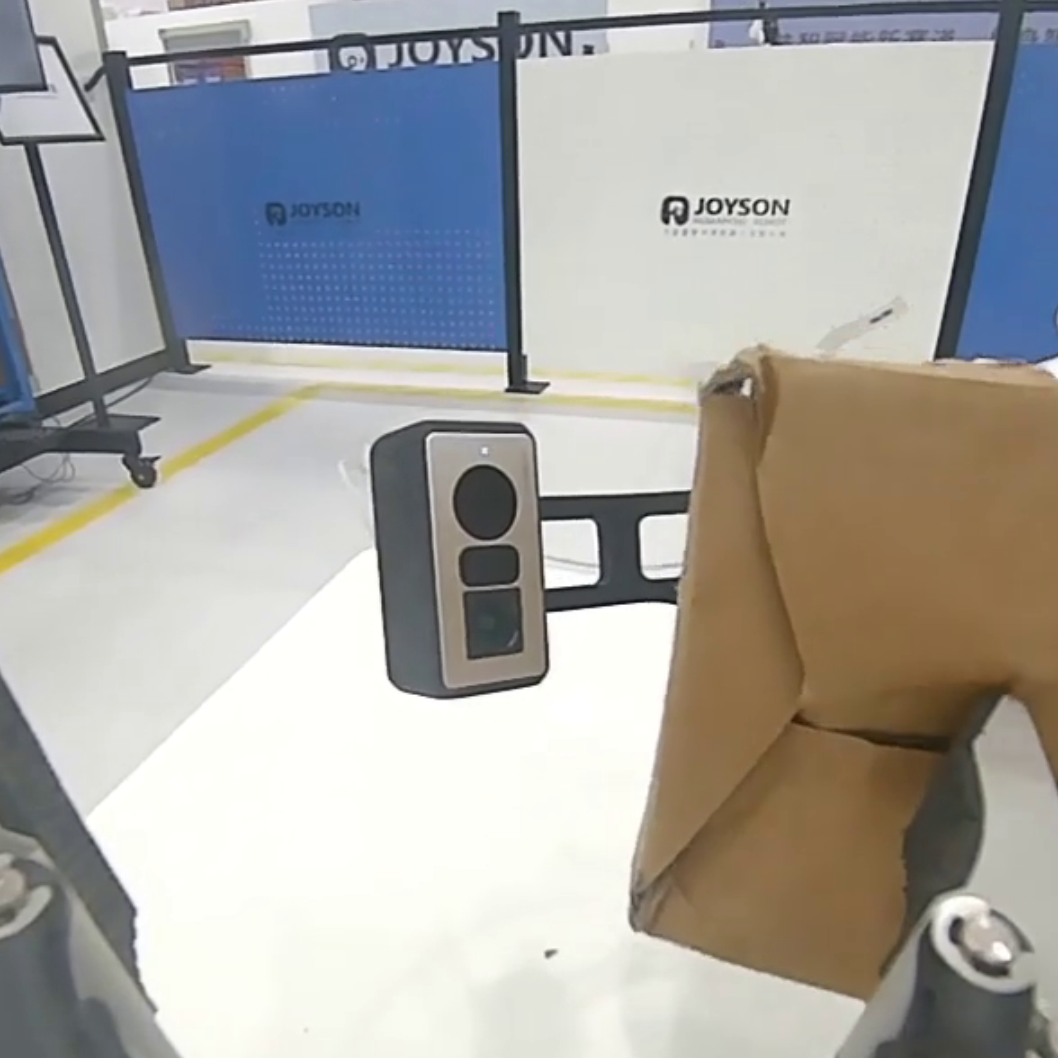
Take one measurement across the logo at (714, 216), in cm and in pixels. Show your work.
True size ≈ 39.3 cm
Edges: (659, 216), (789, 216)
Size in the image = 789 − 659 = 130 px
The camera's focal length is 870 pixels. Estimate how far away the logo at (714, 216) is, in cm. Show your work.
Depth = focal length × true size / size in the image = 870 × 39.3 / 130 = 263.0 cm
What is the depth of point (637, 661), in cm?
58.7
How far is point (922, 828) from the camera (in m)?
0.11
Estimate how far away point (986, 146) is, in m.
2.30
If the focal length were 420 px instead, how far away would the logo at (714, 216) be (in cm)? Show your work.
Depth = focal length × true size / size in the image = 420 × 39.3 / 130 = 127.0 cm
